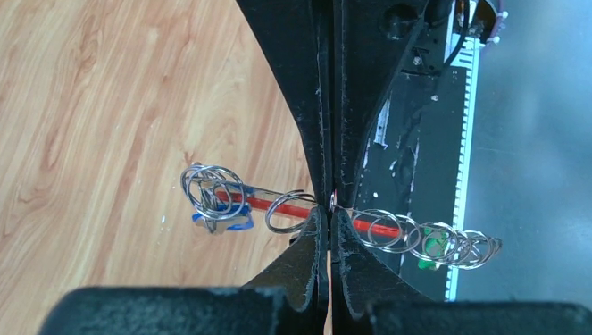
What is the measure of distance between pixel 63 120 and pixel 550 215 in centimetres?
60.0

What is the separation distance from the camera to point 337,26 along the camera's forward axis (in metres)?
0.087

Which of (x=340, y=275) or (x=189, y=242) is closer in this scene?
(x=340, y=275)

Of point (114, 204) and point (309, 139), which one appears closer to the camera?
point (309, 139)

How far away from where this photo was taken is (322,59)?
0.320ft

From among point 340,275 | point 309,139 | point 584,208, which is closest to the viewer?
point 340,275

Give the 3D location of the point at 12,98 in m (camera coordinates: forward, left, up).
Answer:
(0.498, 0.340, 0.083)

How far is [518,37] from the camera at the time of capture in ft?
1.651

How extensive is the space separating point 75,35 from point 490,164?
0.550m

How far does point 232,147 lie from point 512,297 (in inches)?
14.55

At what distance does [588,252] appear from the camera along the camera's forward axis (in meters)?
0.427

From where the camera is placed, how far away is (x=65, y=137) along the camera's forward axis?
1.585ft

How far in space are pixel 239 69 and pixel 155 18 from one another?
13.3 cm

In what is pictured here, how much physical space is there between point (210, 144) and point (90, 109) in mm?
153

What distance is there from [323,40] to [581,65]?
563mm

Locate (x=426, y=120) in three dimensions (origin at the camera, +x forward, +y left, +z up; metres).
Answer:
(0.473, -0.165, 0.060)

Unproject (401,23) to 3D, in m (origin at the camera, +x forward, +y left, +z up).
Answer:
(0.083, -0.023, 0.032)

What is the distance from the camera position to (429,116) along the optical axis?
1.557ft

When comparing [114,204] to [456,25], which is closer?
[114,204]

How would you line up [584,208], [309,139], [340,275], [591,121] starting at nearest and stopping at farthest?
1. [340,275]
2. [309,139]
3. [584,208]
4. [591,121]

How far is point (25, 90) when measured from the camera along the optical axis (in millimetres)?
500

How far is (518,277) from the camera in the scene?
0.422 m

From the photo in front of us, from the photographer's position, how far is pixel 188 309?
1.29 inches
